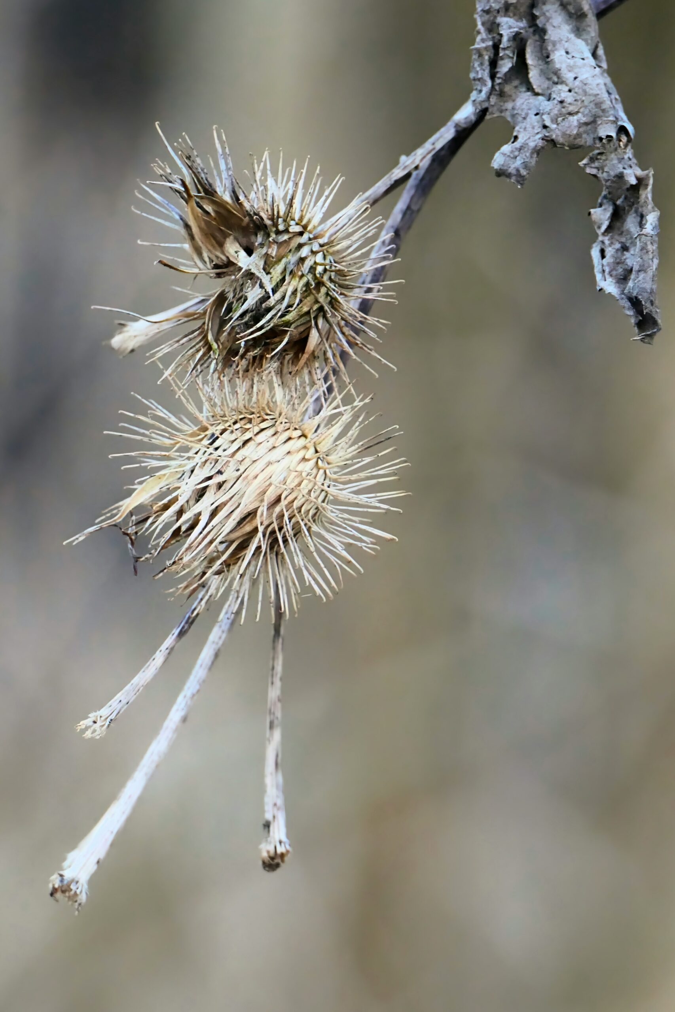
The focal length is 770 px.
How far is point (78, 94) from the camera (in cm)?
9.7
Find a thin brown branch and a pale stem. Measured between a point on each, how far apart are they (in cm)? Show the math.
Thin brown branch: pixel (273, 758), depth: about 7.1 cm
Pale stem: pixel (138, 781), depth: about 6.4 cm
Gap in the image plane: about 1.1 cm
Depth gap = 7.1 - 6.4 = 0.7 cm
Straight-line distance = sqrt(gap in the image plane^2 + depth gap^2) = sqrt(1.1^2 + 0.7^2) = 1.3 cm
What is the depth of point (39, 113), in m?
0.097
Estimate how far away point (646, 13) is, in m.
0.093
